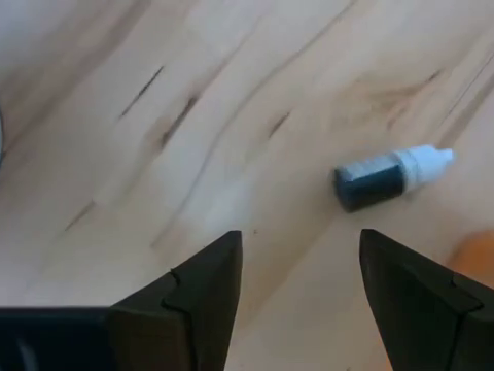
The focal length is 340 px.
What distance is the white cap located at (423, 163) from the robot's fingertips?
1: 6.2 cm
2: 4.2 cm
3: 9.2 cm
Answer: 1
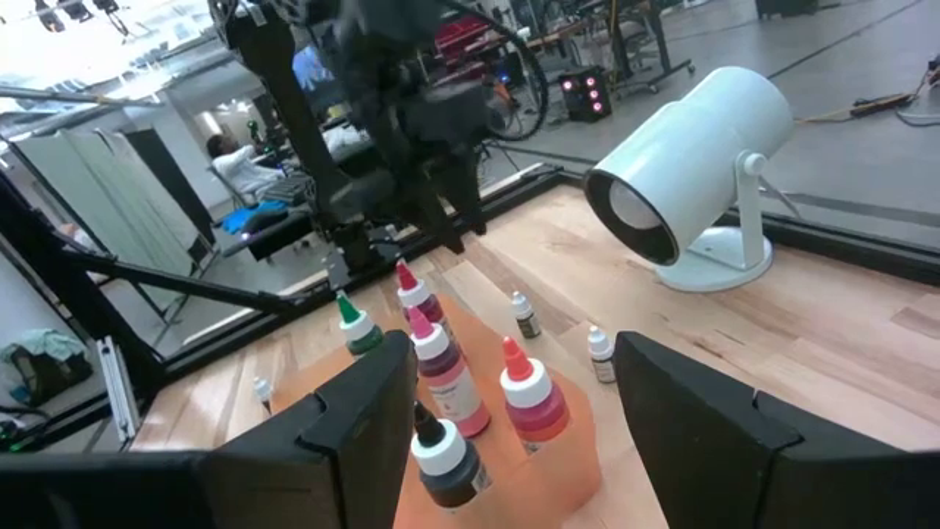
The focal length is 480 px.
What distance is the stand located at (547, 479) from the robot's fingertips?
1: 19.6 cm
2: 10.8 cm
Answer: 1
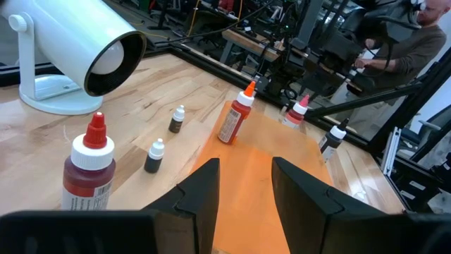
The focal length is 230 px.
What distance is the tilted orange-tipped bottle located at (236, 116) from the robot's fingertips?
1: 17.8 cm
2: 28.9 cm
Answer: 2
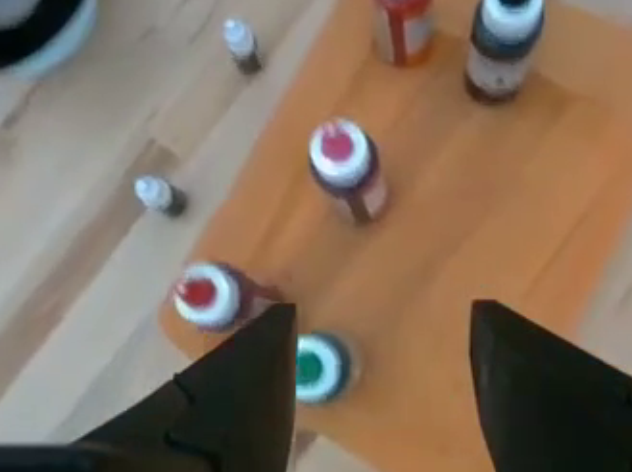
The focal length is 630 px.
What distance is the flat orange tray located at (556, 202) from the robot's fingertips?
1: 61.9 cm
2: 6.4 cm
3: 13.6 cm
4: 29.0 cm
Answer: 4
